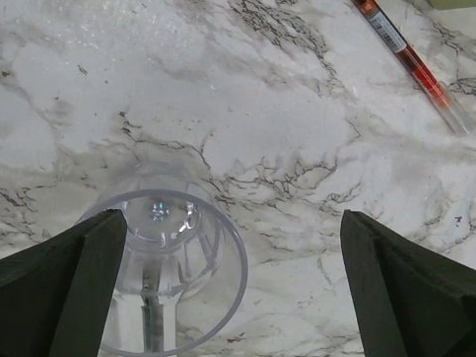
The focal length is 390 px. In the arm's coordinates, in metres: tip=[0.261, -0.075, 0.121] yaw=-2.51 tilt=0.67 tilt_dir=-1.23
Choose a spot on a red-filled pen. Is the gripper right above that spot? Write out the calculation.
Red-filled pen: at (438, 92)
Spot straight below the gripper: (201, 160)
Error right in the image: about 0.163 m
Error up in the image: about 0.043 m
Image right, in the arm's axes = (cos(yaw), sin(yaw)) = (cos(-2.51), sin(-2.51)) = (-0.807, -0.590)
Image up, in the arm's axes = (-sin(yaw), cos(yaw)) = (0.590, -0.807)
Move = error right * image right + error up * image up = 0.163 * (-0.807, -0.590) + 0.043 * (0.590, -0.807) = (-0.106, -0.131) m
Target = tip + move = (0.261, -0.075) + (-0.106, -0.131) = (0.155, -0.206) m
Distance to move = sqrt((-0.106)^2 + (-0.131)^2) = 0.169 m
Lined up (within 0.02 m)? 0.169 >= 0.02, so no
